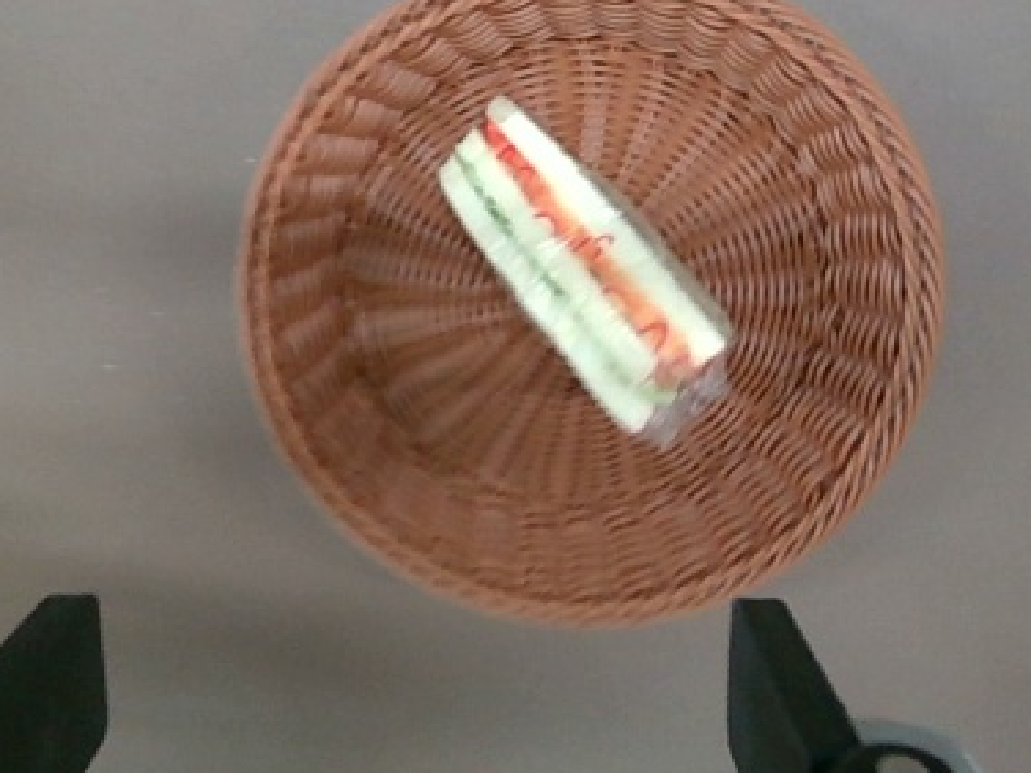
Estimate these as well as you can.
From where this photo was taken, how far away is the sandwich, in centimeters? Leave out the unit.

40.0

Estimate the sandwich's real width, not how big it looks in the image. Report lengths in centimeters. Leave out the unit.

5.5

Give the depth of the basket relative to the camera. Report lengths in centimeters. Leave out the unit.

50.5

